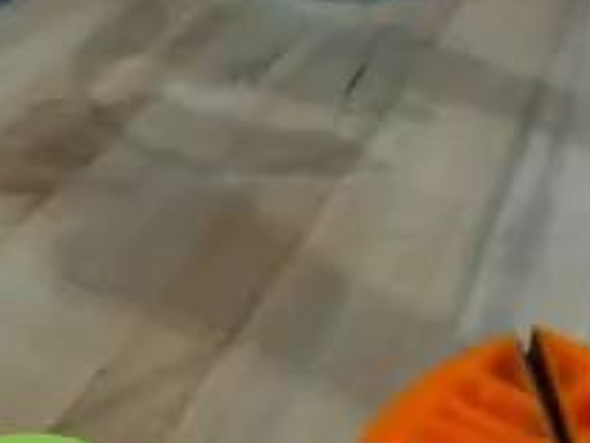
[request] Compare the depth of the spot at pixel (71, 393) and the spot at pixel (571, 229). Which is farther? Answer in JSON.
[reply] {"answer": "spot at pixel (571, 229)"}
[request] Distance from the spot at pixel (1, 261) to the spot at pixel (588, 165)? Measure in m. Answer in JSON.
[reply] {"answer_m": 0.331}
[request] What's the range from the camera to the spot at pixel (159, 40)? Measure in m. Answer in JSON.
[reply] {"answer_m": 0.728}
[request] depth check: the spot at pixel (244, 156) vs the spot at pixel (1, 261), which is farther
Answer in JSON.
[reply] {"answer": "spot at pixel (244, 156)"}
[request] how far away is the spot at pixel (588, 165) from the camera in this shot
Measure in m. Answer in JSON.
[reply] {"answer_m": 0.599}
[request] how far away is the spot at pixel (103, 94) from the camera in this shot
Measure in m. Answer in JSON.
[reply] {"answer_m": 0.655}
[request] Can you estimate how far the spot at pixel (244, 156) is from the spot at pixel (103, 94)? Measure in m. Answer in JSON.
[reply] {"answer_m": 0.118}
